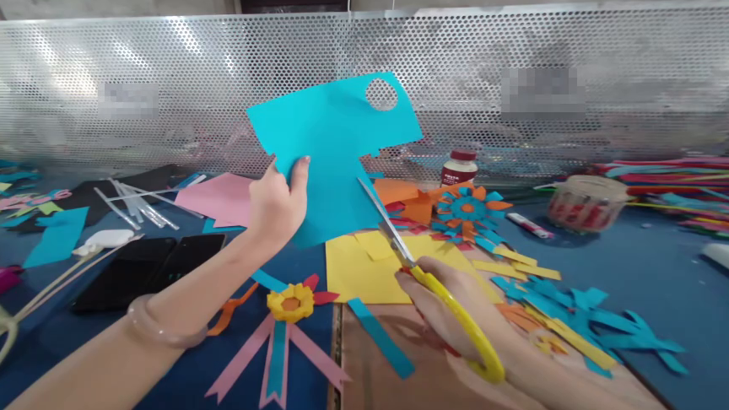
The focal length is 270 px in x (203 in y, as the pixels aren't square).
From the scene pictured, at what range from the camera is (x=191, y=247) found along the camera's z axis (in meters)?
0.400

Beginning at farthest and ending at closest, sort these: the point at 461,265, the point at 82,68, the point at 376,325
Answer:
the point at 82,68 > the point at 461,265 > the point at 376,325

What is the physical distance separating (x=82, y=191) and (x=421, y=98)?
857 millimetres

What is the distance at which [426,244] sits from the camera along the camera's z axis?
1.597ft

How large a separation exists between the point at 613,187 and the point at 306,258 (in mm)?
529

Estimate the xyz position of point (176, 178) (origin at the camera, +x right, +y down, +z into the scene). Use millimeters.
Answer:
(-524, -93, 663)

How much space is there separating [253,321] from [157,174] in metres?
0.600

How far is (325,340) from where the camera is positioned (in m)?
0.307

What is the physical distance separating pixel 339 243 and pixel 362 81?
12.75 inches

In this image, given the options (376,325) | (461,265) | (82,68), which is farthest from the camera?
(82,68)

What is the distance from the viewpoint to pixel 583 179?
544 mm

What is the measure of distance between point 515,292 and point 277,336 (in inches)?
11.70

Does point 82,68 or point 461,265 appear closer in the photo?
point 461,265

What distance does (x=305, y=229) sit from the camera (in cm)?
28.4

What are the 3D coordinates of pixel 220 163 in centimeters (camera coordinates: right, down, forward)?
(-42.4, -15.7, 71.5)

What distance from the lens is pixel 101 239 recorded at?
0.374 meters

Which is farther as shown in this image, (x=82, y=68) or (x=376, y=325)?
(x=82, y=68)

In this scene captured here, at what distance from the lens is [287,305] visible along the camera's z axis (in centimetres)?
33.3

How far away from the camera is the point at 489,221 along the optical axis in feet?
1.710

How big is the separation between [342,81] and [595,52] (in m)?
0.600

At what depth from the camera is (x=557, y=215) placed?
562 mm

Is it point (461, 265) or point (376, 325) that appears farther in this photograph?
point (461, 265)

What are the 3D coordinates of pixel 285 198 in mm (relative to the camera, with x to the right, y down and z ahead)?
(-77, -8, 253)
